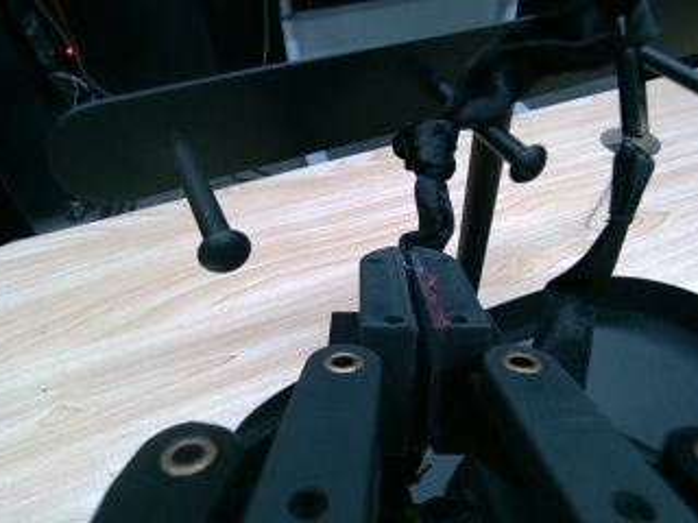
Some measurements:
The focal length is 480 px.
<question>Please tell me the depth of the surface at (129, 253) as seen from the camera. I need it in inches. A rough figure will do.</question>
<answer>About 14 inches.</answer>
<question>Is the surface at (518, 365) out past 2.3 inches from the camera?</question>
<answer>yes</answer>
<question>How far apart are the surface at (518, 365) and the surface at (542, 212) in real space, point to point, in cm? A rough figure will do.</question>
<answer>Approximately 32 centimetres.</answer>
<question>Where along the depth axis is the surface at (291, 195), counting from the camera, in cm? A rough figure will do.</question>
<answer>It's 40 centimetres away.</answer>
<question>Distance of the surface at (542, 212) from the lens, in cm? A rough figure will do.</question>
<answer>36 centimetres or so.</answer>
